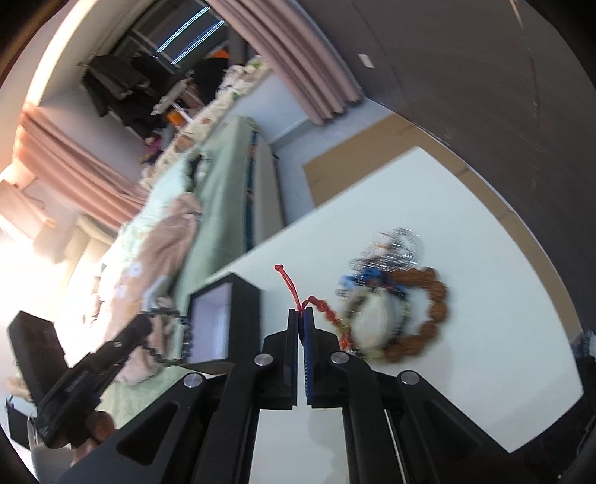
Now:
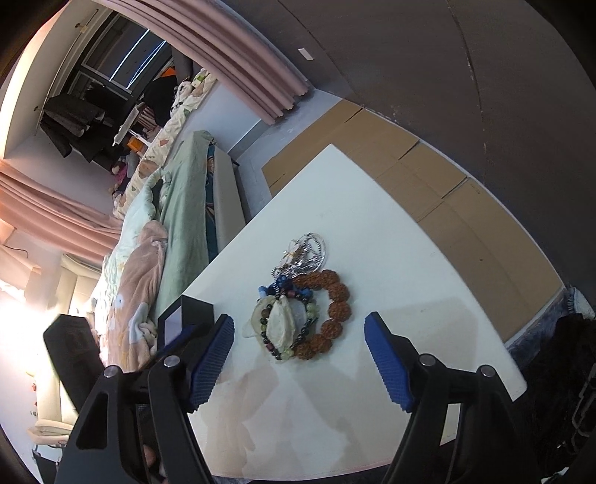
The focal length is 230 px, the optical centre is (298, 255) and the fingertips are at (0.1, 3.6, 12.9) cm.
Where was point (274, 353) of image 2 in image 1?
[356, 353]
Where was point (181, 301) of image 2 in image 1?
[230, 280]
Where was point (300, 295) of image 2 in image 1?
[397, 290]
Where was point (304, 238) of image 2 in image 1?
[393, 233]
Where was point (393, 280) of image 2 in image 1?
[492, 287]
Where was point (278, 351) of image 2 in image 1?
[362, 351]
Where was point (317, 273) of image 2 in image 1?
[415, 270]
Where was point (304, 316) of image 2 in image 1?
[401, 314]
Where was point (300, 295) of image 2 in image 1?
[397, 291]
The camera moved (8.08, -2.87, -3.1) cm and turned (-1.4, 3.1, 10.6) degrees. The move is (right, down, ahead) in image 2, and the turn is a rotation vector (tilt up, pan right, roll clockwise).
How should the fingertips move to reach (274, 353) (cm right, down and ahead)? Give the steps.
In image 1: (356, 353)
Lens distortion: too large to triangulate
Estimated depth: about 21.9 cm
Right of the camera: about -2.4 cm
Down from the camera: about 10.0 cm
From the fingertips = (right, down, depth) - fingertips = (-2.4, 10.0, 21.9) - (0.1, 3.6, 12.9) = (-2.5, 6.4, 9.0) cm
Between the fingers? no
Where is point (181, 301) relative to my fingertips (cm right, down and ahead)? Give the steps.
In image 1: (230, 280)
Lens distortion: too large to triangulate
Estimated depth: about 30.7 cm
Right of the camera: about -17.4 cm
Down from the camera: about 6.8 cm
From the fingertips = (right, down, depth) - fingertips = (-17.4, 6.8, 30.7) - (0.1, 3.6, 12.9) = (-17.5, 3.2, 17.8) cm
Between the fingers? no
